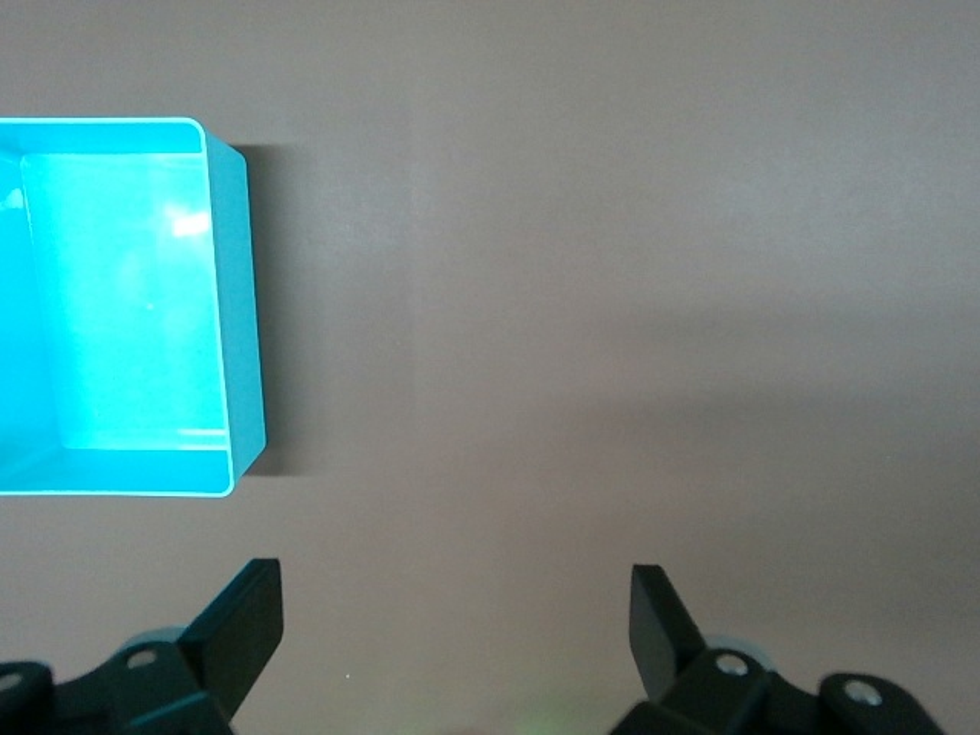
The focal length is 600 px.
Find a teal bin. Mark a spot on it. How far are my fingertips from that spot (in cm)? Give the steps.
Where the fingertips would meet: pixel (457, 598), depth ≈ 16.4 cm
Teal bin: pixel (130, 378), depth ≈ 62.2 cm
Ahead = object depth - fingertip depth = 62.2 - 16.4 = 45.8 cm
Right of the fingertips ≈ -37.4 cm
Down from the fingertips ≈ -5.7 cm
Total distance = √(ahead² + right² + down²) = √(45.8² + (-37.4)² + (-5.7)²) = 59.4 cm
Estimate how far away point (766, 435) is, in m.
0.623
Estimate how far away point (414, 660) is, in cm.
68.1
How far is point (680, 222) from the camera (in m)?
0.583
